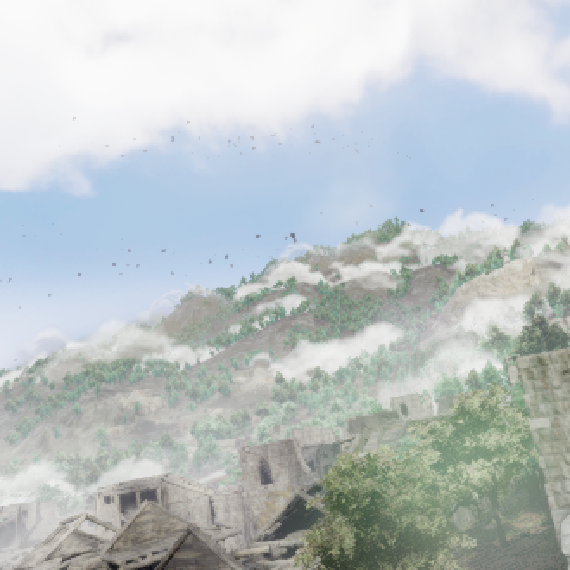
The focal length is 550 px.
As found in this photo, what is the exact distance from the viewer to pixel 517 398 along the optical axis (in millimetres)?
35773

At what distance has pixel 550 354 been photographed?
59.0 ft

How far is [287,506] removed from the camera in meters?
37.5

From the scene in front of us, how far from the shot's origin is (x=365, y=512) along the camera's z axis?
2008cm

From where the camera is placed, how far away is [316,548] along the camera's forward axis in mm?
20109

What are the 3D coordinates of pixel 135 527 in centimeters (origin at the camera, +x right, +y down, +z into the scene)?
(-1120, 1959, 4783)

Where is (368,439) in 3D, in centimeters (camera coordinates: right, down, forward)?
(771, 1353, 4752)

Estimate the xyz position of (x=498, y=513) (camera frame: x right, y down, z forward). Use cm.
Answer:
(1204, 1285, 2942)

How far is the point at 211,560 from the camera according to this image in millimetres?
28886

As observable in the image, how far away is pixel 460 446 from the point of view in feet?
96.9

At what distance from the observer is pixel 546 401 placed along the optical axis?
17811 millimetres

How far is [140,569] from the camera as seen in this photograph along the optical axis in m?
46.7
